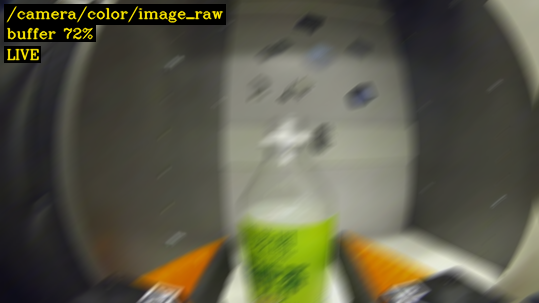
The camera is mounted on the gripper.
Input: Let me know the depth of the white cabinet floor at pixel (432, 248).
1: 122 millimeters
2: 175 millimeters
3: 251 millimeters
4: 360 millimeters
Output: 3
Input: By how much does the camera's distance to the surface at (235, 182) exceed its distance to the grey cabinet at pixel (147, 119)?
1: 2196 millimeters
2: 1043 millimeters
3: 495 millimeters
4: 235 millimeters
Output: 4
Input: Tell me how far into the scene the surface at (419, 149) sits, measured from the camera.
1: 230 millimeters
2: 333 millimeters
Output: 2
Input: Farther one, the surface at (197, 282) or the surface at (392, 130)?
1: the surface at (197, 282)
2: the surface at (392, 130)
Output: 2
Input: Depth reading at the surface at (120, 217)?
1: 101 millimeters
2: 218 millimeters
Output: 1
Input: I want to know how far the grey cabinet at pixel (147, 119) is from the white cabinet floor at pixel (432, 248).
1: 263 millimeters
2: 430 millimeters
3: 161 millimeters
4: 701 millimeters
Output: 2
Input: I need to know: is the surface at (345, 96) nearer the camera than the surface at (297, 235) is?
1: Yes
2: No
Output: 2
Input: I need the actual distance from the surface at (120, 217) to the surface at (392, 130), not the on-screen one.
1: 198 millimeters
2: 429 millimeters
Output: 2
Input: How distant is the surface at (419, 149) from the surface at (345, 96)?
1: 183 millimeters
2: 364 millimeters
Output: 1
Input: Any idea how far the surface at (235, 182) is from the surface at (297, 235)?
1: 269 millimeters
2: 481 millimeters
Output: 1
